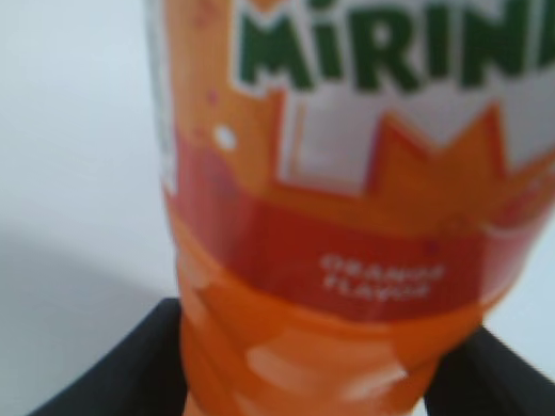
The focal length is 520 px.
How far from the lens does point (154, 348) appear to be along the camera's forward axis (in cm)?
9.6

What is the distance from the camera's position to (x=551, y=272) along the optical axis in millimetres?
201

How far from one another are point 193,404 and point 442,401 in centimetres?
5.2

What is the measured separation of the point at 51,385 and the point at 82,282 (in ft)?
0.116

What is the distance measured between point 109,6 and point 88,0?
0.046 feet

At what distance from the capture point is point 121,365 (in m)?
0.091

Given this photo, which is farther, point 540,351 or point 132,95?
point 132,95

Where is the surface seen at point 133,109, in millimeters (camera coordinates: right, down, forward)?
(-66, -46, 244)

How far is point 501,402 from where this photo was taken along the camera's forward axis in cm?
7.9

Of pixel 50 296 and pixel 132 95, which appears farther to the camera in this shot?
pixel 132 95

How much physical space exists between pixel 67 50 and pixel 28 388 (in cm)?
17.7

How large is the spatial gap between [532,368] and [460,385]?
13mm

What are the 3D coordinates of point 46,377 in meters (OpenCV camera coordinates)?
(-0.068, 0.050, 0.161)

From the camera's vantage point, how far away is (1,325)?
17.1 cm

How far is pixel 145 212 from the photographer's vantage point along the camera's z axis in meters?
0.206

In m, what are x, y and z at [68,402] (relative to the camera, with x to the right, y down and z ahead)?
(-0.031, 0.029, 0.081)

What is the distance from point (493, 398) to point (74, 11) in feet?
0.965

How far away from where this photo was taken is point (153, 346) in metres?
0.097

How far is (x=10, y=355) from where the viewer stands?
0.542 ft

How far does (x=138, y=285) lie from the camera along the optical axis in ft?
0.608
